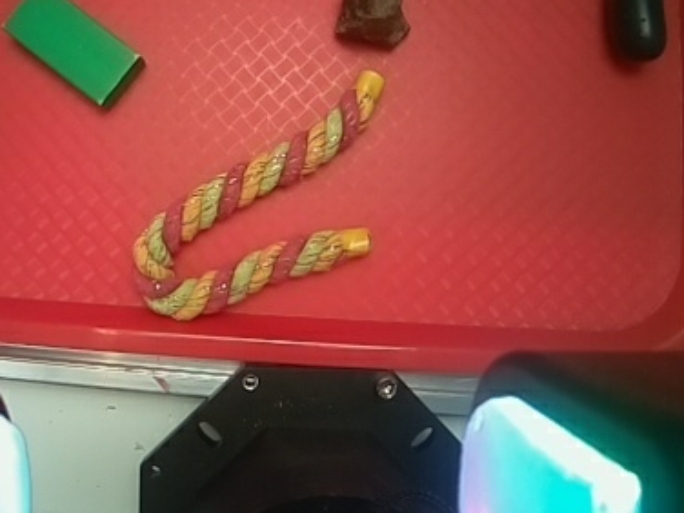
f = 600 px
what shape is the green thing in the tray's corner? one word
rectangular

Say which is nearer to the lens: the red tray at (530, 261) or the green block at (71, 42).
the green block

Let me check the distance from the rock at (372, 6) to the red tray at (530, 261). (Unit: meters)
~0.138 m

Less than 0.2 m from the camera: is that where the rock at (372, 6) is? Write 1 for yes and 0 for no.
0

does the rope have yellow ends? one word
yes

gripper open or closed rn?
open, fingers wide apart

